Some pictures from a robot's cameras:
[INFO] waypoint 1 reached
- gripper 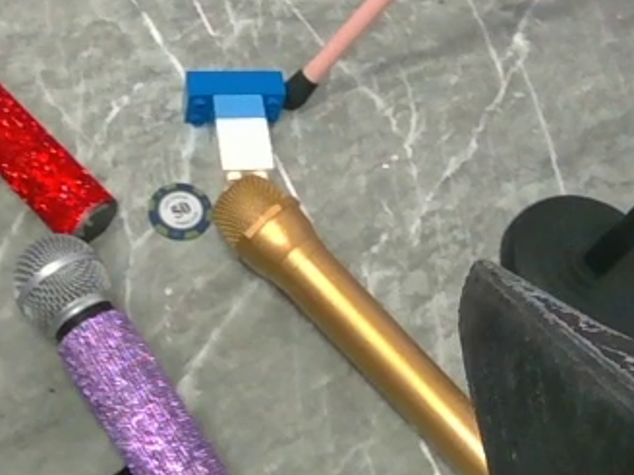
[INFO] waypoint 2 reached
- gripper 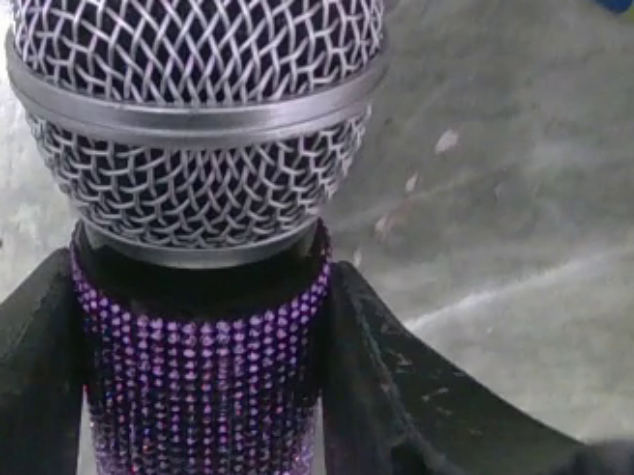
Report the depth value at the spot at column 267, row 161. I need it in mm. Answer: About 101 millimeters.
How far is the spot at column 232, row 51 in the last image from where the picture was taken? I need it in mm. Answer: It's about 93 millimeters away.
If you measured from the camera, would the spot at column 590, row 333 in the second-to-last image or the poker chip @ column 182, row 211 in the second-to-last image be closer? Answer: The spot at column 590, row 333 in the second-to-last image is closest.
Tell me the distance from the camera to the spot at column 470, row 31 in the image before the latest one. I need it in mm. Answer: Roughly 649 millimeters from the viewpoint.
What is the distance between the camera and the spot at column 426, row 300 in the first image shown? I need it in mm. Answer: Roughly 524 millimeters.
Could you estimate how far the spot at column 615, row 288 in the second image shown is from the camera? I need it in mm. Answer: Maybe 176 millimeters.
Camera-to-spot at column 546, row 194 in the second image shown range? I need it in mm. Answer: Close to 162 millimeters.
